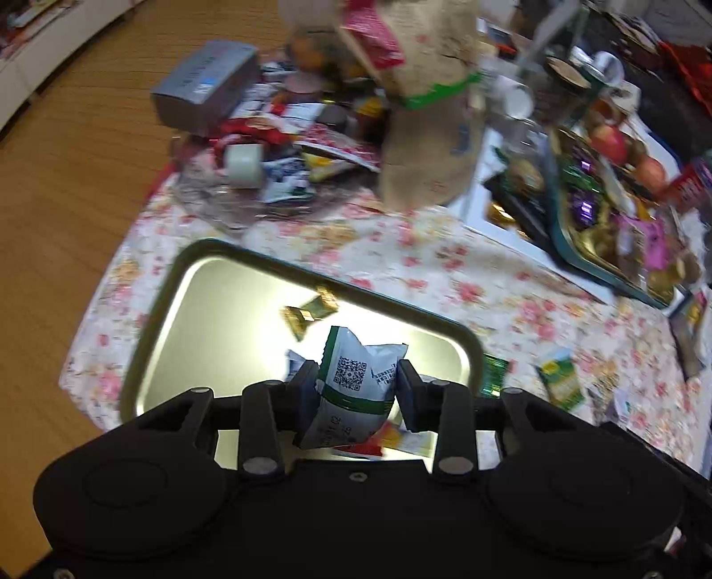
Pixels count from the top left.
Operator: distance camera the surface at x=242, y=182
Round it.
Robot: Maybe 31cm.
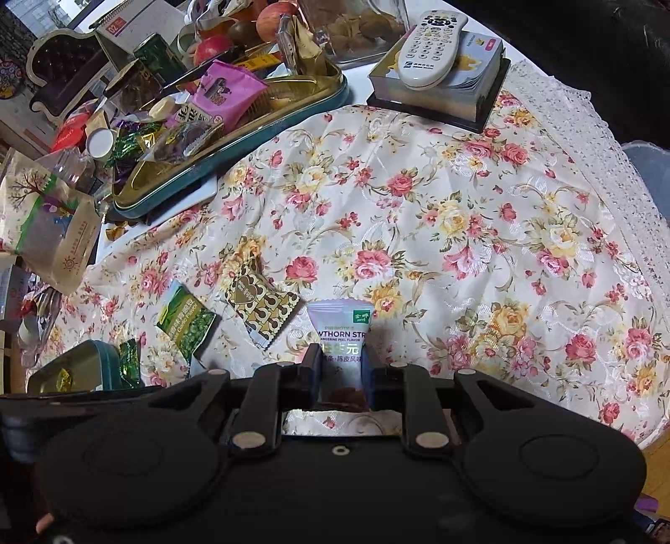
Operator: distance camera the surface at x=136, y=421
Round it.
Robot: Maybe 5cm.
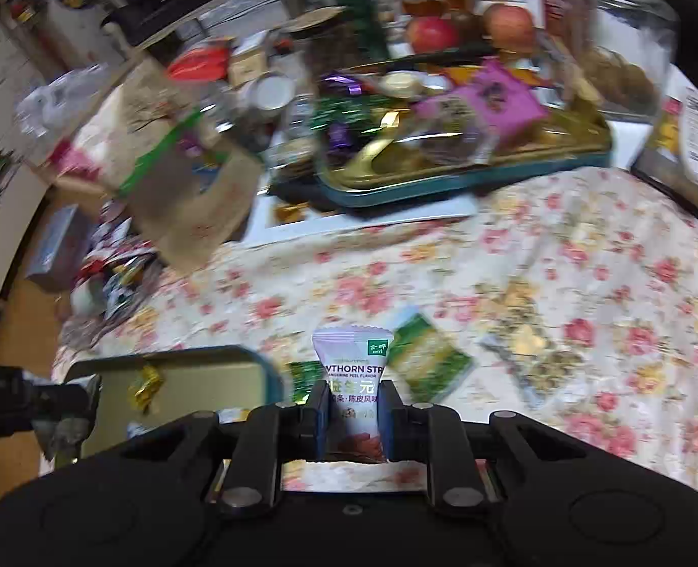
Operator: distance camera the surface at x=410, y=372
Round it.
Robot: Maybe 27cm.
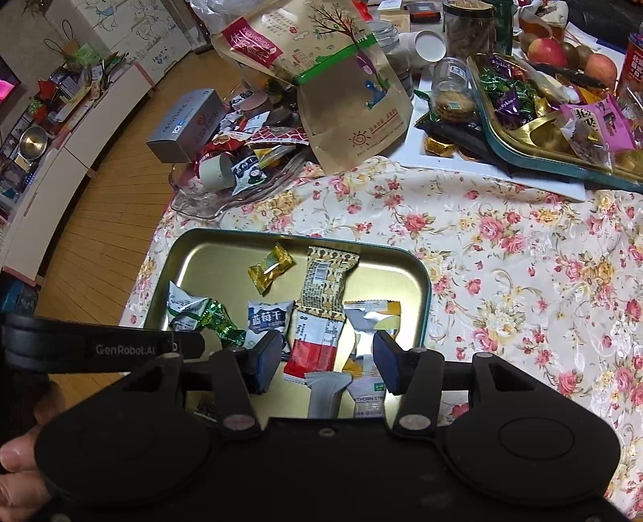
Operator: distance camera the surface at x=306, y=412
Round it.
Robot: Maybe 25cm.
